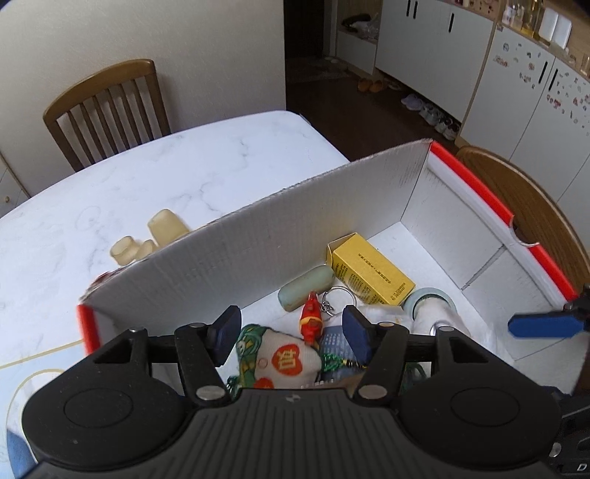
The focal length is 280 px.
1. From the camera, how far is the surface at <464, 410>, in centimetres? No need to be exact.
Close to 5 centimetres.
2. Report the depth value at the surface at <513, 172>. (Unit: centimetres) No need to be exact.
The surface at <513, 172> sits about 31 centimetres away.
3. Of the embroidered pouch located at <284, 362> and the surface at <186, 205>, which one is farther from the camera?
I'd go with the surface at <186, 205>.
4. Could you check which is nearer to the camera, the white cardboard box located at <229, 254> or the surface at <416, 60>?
Should be the white cardboard box located at <229, 254>.
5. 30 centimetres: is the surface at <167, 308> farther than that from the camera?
Nope
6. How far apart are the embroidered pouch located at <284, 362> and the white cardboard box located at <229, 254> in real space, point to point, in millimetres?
Straight line: 77 millimetres.
